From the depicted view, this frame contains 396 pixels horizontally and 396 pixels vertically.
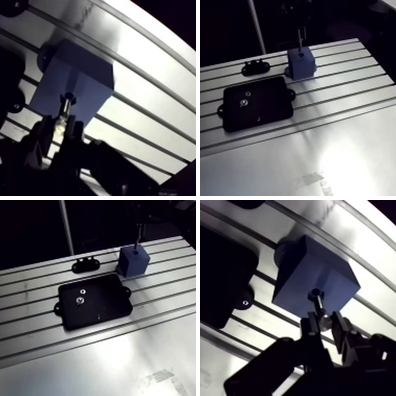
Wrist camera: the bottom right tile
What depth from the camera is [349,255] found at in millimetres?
276

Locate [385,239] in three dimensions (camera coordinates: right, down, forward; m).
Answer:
(0.127, -0.084, 0.261)

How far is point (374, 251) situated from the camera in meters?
0.266

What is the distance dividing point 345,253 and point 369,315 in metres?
0.123

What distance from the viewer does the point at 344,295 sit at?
8.81 inches

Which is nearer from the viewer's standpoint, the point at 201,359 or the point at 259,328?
the point at 259,328

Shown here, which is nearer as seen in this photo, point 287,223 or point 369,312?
point 287,223

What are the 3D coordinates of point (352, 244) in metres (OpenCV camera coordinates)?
(0.076, -0.073, 0.261)

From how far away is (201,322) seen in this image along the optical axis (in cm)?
35.1

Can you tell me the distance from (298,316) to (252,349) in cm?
19.1

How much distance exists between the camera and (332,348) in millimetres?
376

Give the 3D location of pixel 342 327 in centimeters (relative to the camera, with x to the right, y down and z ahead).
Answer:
(3.4, 2.2, 14.7)

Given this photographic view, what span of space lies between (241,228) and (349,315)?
21.8 centimetres

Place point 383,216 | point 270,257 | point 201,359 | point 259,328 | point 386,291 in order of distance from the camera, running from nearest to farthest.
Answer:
1. point 383,216
2. point 270,257
3. point 386,291
4. point 259,328
5. point 201,359

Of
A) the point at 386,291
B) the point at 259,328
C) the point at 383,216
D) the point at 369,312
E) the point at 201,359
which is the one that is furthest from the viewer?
the point at 201,359

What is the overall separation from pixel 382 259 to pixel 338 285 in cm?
10.6

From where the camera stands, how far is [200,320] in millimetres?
348

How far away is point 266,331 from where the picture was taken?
0.353 meters

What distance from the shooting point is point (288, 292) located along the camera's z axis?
222 millimetres

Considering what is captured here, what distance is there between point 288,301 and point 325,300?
0.042m

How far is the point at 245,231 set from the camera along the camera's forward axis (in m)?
0.258

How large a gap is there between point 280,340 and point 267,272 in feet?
0.578

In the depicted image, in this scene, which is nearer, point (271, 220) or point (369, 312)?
point (271, 220)
